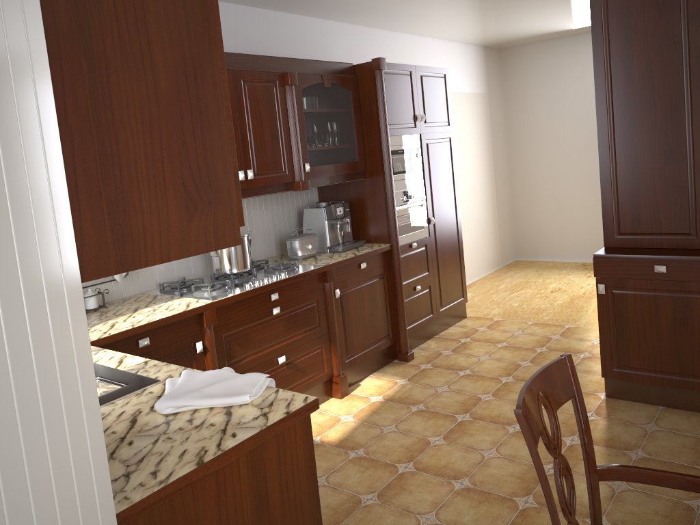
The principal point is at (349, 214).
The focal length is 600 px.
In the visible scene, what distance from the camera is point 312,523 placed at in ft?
5.19

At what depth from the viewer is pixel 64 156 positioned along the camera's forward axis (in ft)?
3.61

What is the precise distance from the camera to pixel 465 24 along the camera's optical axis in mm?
5255

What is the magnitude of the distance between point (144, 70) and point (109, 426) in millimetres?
916

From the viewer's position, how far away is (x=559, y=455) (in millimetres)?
1256

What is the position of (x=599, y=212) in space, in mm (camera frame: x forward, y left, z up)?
(6526, -2691, 21)

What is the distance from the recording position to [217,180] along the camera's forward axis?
1.38 meters

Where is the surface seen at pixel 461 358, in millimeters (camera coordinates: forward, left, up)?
(4057, -750, -969)

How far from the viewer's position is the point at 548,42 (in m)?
6.59

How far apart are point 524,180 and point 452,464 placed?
477 cm

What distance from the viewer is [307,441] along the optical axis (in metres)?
1.57

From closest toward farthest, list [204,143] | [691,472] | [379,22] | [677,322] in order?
[204,143], [691,472], [677,322], [379,22]

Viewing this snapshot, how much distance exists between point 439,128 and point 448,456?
257 cm

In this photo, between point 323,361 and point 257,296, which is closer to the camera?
point 257,296

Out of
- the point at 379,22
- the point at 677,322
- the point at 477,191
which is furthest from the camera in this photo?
the point at 477,191

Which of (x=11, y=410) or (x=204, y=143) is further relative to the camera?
(x=204, y=143)

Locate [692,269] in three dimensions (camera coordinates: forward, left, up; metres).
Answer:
(2.87, -1.63, -0.26)

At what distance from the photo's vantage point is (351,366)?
147 inches

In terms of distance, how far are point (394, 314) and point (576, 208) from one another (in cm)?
344

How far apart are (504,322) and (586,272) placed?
187cm

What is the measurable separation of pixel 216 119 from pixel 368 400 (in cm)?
255

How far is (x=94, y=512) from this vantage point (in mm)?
1021

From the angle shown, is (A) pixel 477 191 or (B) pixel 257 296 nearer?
(B) pixel 257 296
